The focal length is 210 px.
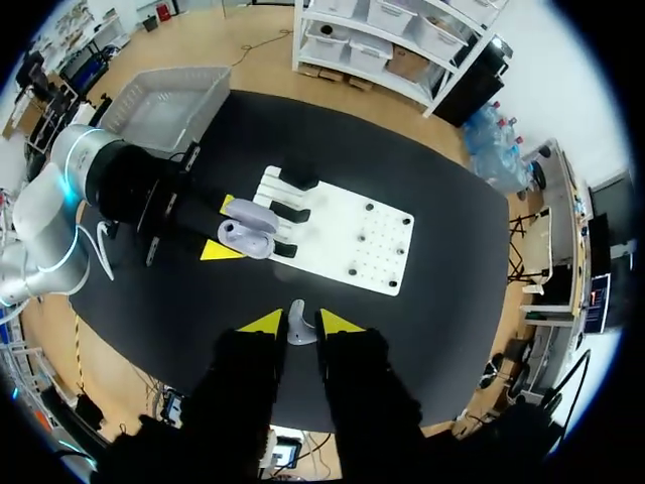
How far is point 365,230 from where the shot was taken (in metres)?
0.368

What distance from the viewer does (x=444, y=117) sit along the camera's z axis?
1.370m

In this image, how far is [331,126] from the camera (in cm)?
40.8

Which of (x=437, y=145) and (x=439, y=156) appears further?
(x=437, y=145)

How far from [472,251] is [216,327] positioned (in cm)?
56.1

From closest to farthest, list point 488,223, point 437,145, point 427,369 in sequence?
1. point 427,369
2. point 488,223
3. point 437,145

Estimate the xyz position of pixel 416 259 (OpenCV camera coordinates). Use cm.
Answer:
(20.7, 4.7, 37.4)

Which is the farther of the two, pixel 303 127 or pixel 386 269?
pixel 303 127

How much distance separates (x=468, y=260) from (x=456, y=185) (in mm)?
182

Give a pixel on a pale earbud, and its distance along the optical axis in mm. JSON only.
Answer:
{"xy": [296, 322], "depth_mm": 100}

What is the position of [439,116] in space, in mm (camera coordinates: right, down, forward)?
(1137, -1040, 1391)

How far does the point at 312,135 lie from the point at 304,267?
0.261 metres

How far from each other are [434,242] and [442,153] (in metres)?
1.382

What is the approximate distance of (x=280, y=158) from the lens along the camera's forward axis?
1.258 feet

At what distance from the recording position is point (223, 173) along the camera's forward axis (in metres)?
0.368

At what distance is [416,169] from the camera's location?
16.13 inches

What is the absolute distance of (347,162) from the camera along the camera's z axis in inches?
15.54

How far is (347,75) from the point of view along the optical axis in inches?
54.75
